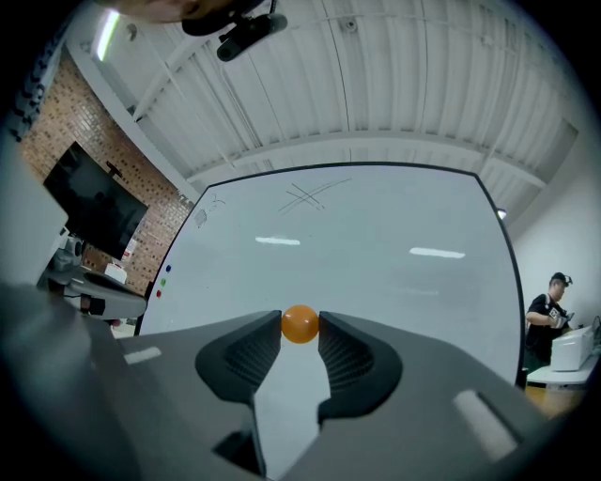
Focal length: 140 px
[request] Camera-to-surface at column 348, row 219 range?
(a) 18cm
(b) 32cm
[reply] b
[request] what is distance of the surface at column 183, row 145 to the camera
(a) 573cm
(b) 153cm
(c) 369cm
(d) 238cm
[reply] b
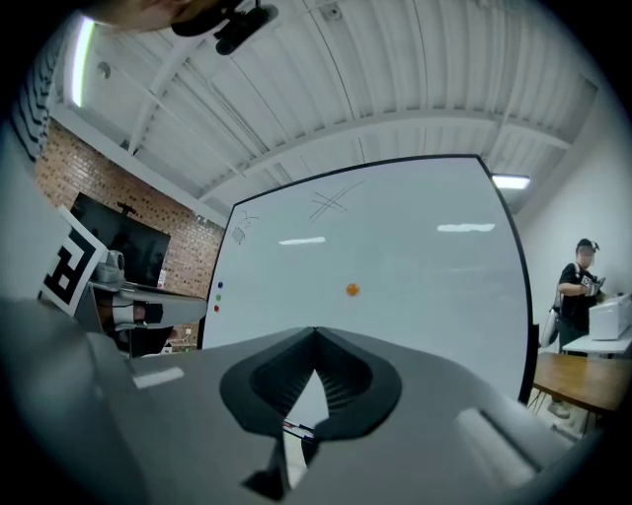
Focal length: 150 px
[request] Camera-to-surface at column 189, row 282 range?
(a) 200cm
(b) 345cm
(c) 594cm
(d) 116cm
[reply] a
[request] what is distance of the surface at column 198, row 215 to the camera
(a) 327cm
(b) 214cm
(c) 499cm
[reply] b
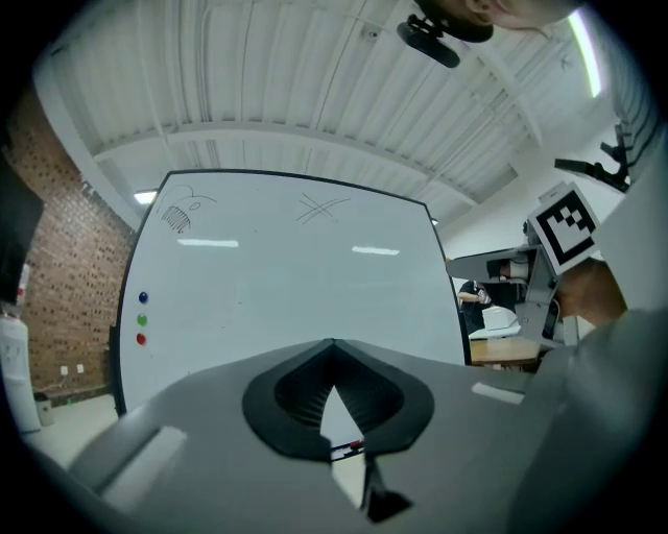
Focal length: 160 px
[request] Camera-to-surface at column 205, row 149 range?
(a) 531cm
(b) 117cm
(c) 249cm
[reply] b
[request] what is distance of the surface at column 306, row 317 to the camera
(a) 39cm
(b) 22cm
[reply] a
